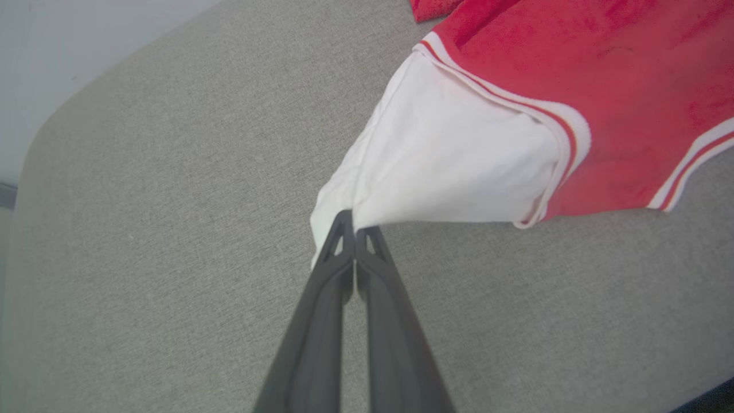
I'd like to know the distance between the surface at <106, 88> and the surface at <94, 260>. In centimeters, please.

About 22.3 centimeters

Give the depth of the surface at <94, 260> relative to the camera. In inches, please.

About 9.1 inches

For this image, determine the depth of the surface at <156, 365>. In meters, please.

About 0.190 meters

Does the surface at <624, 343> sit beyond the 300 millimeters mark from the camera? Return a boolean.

False

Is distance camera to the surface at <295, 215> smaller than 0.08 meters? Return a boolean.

False

